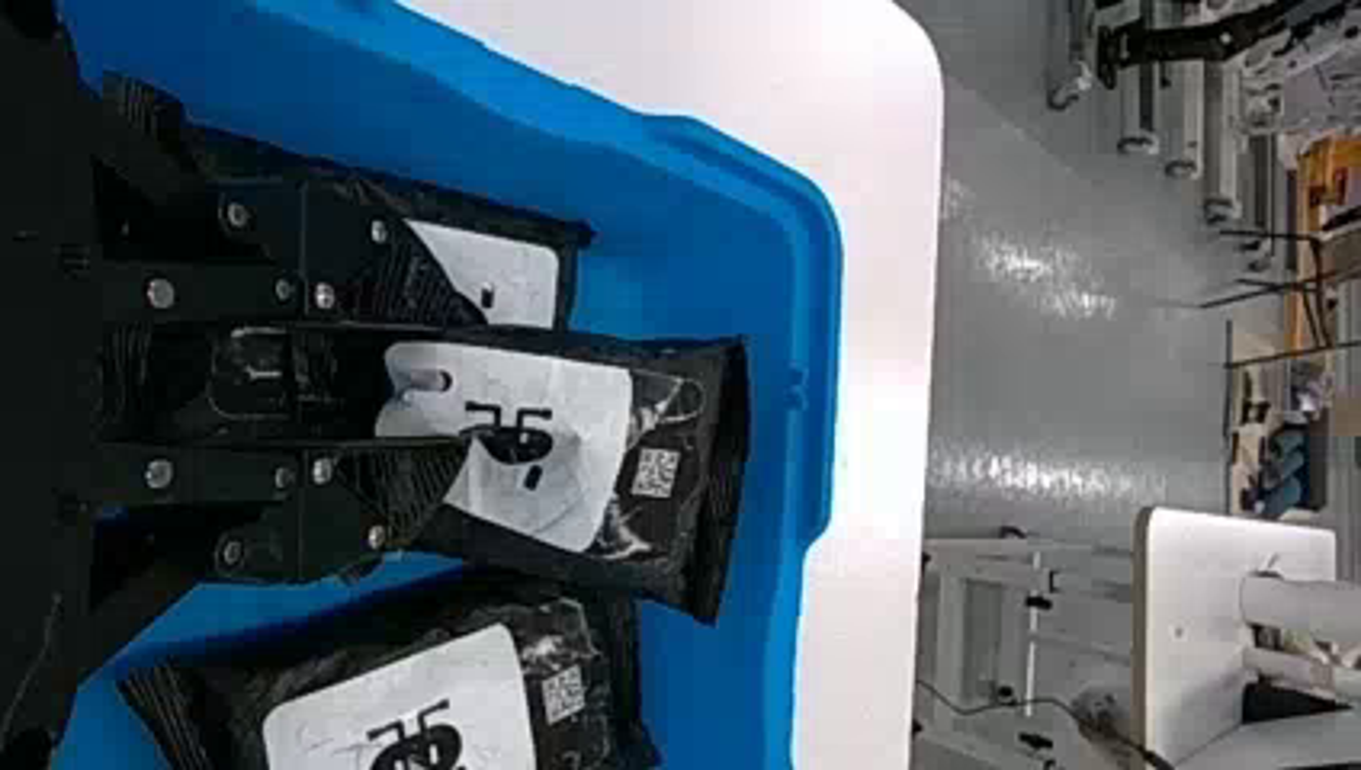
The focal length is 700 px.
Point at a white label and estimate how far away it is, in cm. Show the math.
Position in the image: (431, 713)
Opposite edges: (303, 697), (524, 697)
Span in the image = 524 - 303 = 221 px
Real span: about 6.3 cm
Depth = focal length * real span / span in the image = 700 * 6.3 / 221 = 20.0 cm
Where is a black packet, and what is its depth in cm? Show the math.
Position in the image: (467, 675)
Opposite edges: (149, 670), (637, 670)
Span in the image = 637 - 149 = 488 px
Real span: about 14.4 cm
Depth = focal length * real span / span in the image = 700 * 14.4 / 488 = 20.7 cm
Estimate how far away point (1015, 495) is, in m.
2.164
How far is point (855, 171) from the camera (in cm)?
38.4
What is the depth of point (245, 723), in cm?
17.0
